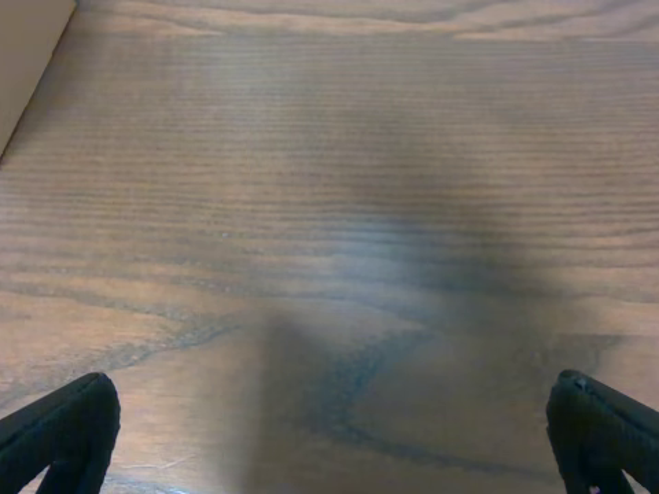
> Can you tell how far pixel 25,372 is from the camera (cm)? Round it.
Approximately 18 centimetres
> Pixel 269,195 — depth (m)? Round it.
Approximately 0.21 metres
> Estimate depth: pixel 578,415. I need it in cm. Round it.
Approximately 8 centimetres
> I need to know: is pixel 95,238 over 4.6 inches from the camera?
Yep
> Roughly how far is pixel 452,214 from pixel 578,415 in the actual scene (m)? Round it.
Approximately 0.13 metres
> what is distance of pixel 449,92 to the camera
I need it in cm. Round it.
Approximately 24 centimetres
